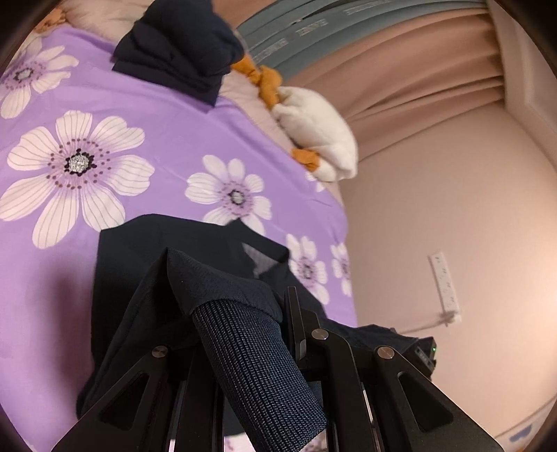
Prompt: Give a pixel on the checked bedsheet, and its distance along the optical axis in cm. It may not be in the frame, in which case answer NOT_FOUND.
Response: NOT_FOUND

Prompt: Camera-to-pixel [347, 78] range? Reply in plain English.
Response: Estimated at 97.4 centimeters.

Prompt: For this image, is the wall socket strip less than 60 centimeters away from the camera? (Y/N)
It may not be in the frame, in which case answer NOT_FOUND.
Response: N

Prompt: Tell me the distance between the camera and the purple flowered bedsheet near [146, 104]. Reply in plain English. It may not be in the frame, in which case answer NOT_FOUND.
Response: It's 31.7 centimeters away.

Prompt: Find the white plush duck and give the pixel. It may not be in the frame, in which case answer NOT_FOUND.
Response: [317, 129]

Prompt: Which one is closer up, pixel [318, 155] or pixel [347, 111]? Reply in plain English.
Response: Pixel [318, 155] is in front.

